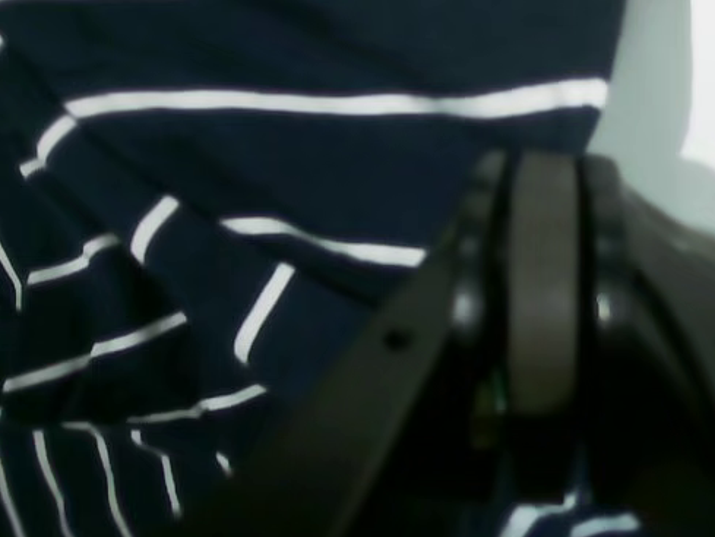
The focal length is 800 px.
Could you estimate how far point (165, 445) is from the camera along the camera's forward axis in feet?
0.817

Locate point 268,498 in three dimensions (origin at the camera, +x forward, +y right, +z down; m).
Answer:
(0.067, -0.007, 0.018)

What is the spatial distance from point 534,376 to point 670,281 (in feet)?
0.063

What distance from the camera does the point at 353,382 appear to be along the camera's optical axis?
0.261ft

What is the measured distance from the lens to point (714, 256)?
6.60 inches

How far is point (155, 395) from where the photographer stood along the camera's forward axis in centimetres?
24.7

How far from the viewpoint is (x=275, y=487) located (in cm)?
6.8

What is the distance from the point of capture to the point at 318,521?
6.3 cm

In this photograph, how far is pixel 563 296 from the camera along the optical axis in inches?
3.54

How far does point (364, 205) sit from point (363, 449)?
11.8 centimetres

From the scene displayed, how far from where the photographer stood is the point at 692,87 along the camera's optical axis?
159 millimetres

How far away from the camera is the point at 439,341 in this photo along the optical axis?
8.3 centimetres

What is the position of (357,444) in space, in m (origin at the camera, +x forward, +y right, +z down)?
(0.071, 0.000, 0.015)

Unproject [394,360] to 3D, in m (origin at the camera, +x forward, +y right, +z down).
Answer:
(0.082, 0.004, 0.009)

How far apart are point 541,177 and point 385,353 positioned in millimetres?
36
